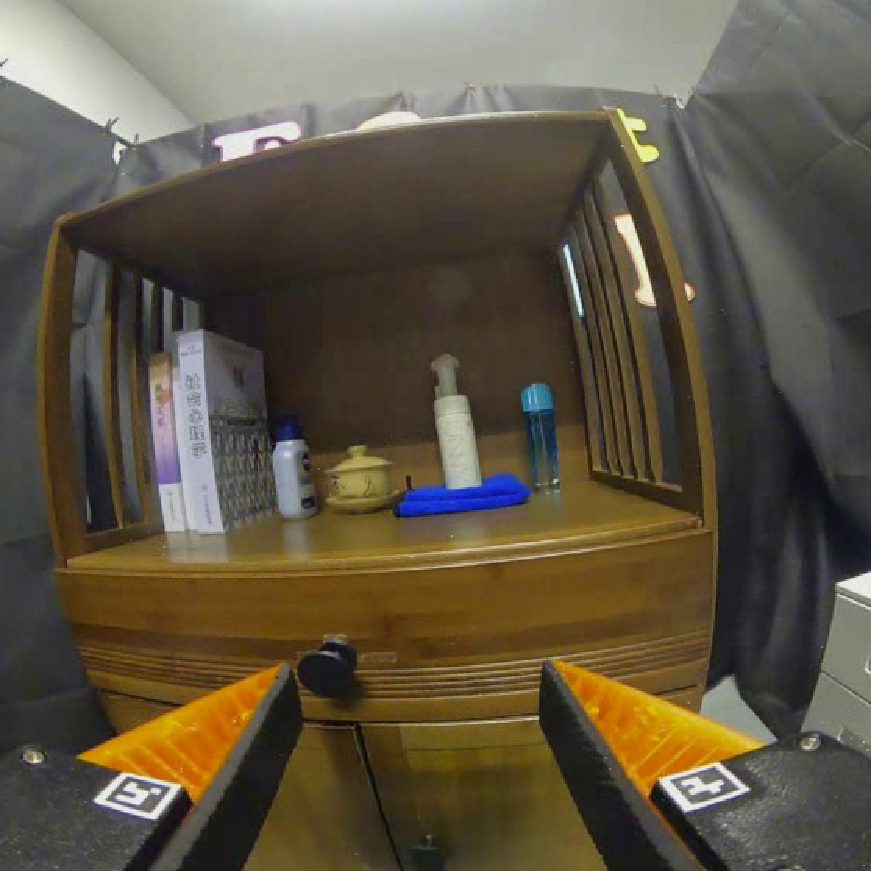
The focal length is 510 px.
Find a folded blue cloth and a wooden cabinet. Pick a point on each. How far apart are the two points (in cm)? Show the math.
Folded blue cloth: pixel (462, 497), depth ≈ 52.3 cm
Wooden cabinet: pixel (398, 607), depth ≈ 33.5 cm
Difference across the image ≈ 9.3 cm
Depth difference = 52.3 - 33.5 = 18.8 cm
Straight-line distance = √(difference across the image² + depth difference²) = √(9.3² + 18.8²) = 21.0 cm
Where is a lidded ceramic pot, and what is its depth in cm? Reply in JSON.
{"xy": [362, 478], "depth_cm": 57.7}
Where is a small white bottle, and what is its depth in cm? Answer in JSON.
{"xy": [294, 475], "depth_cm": 58.0}
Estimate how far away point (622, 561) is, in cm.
31.6
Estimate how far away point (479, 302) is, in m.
0.675
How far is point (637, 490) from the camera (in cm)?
46.7
